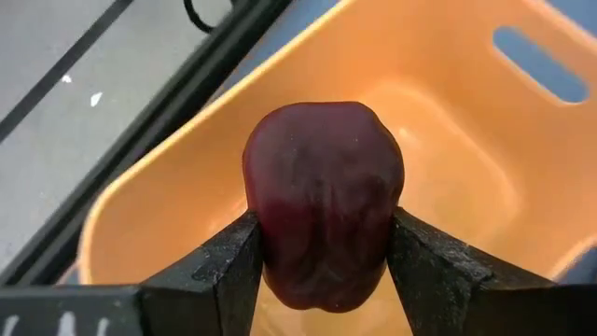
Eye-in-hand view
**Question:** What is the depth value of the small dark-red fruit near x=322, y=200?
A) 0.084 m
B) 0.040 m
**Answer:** A) 0.084 m

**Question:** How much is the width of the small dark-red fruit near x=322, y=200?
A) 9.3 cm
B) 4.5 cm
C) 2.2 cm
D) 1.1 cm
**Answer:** B) 4.5 cm

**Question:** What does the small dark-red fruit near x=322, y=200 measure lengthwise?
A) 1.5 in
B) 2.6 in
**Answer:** B) 2.6 in

